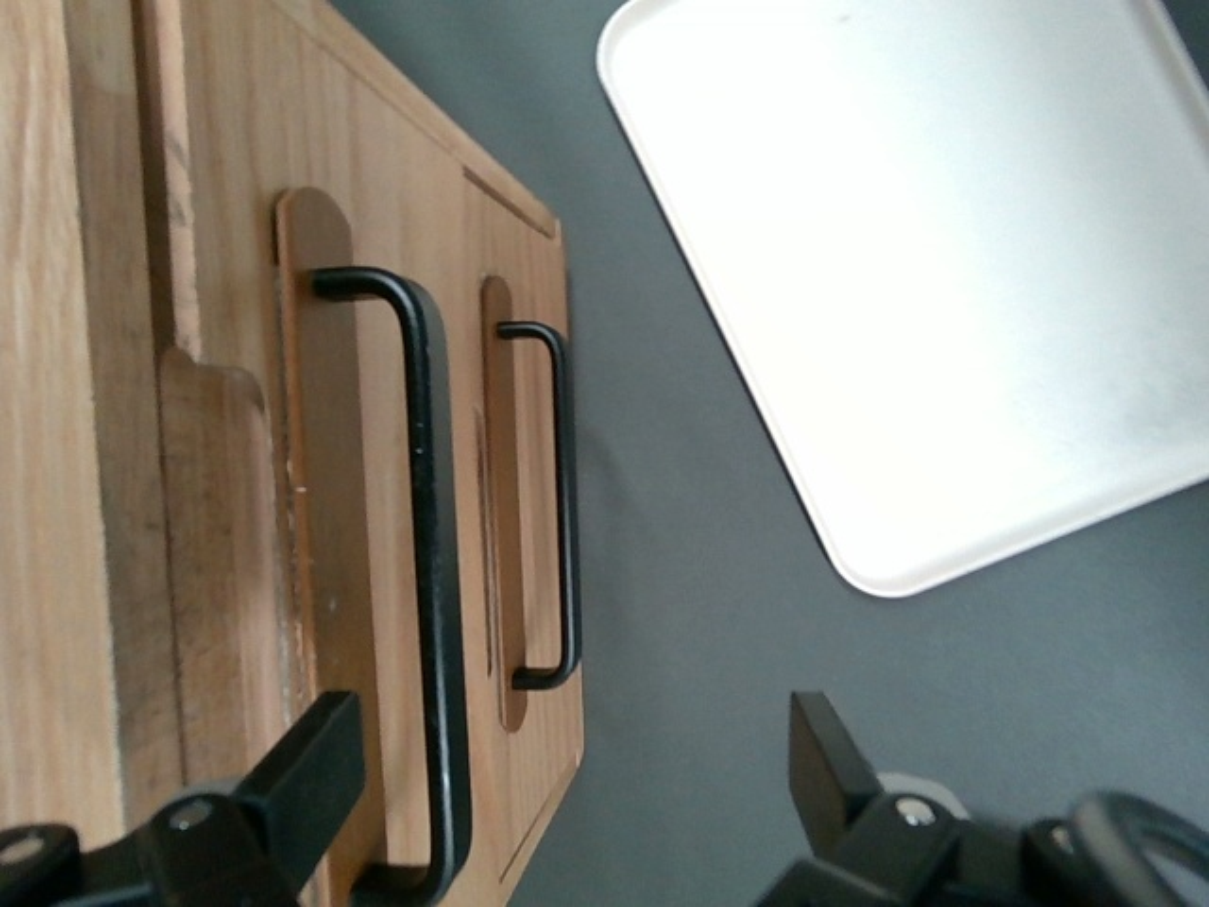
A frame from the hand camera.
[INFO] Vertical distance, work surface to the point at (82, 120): 33.0 cm.
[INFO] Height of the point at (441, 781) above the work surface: 27.2 cm.
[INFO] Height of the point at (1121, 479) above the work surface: 0.0 cm.
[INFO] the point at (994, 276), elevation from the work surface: 0.0 cm.
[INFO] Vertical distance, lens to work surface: 44.1 cm.
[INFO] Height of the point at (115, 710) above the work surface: 33.6 cm.
